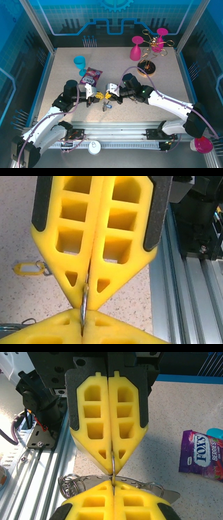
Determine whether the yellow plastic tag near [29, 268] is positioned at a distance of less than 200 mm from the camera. no
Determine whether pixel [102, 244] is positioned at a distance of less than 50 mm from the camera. no
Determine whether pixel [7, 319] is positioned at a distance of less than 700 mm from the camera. yes
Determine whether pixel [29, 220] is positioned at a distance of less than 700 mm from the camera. yes
